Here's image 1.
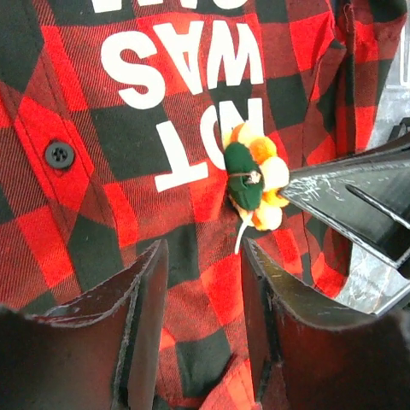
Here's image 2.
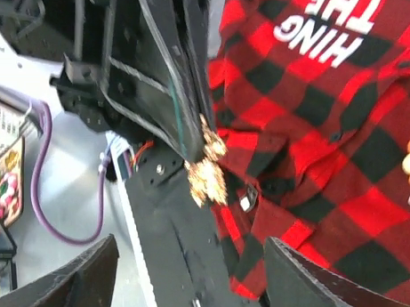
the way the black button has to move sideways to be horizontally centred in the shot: left.
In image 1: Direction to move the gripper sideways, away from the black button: right.
